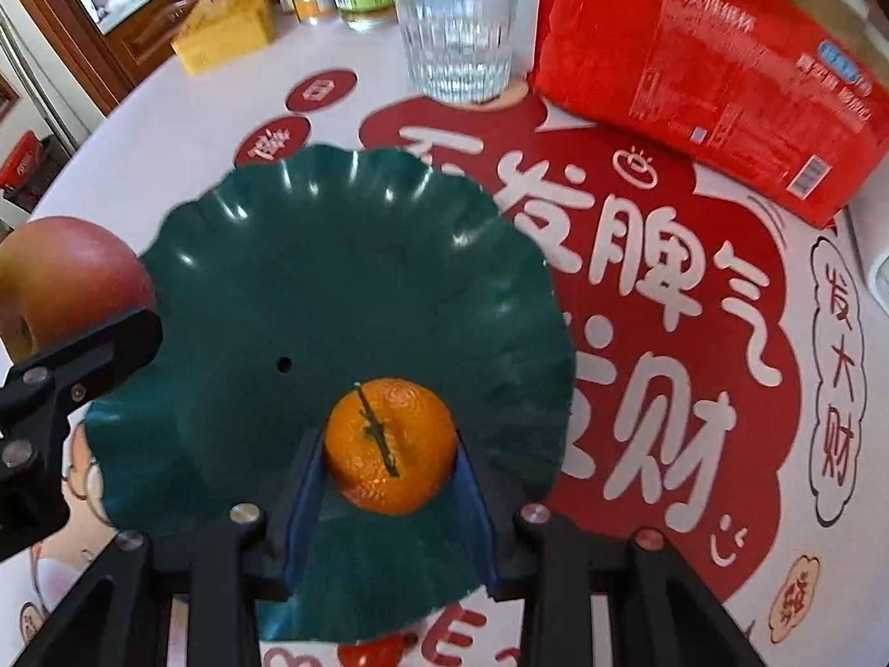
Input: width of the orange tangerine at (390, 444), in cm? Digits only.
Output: 3.7
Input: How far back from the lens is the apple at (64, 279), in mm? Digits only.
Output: 85
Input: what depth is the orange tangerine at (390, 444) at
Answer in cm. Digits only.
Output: 10.1
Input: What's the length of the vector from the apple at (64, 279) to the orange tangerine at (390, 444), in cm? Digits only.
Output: 10.5
